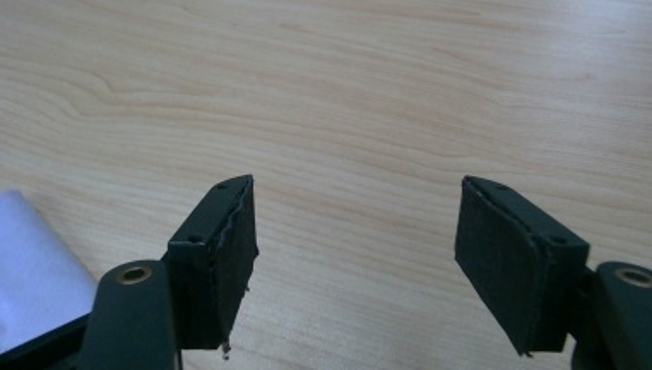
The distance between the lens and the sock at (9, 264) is 15.0 centimetres.
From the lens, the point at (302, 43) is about 26.2 centimetres away.
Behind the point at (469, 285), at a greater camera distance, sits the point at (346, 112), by 6.7 centimetres.
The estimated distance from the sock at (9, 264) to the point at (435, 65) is 24.5 centimetres.
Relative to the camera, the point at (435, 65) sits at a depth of 24.0 centimetres.
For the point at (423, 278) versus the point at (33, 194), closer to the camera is the point at (423, 278).
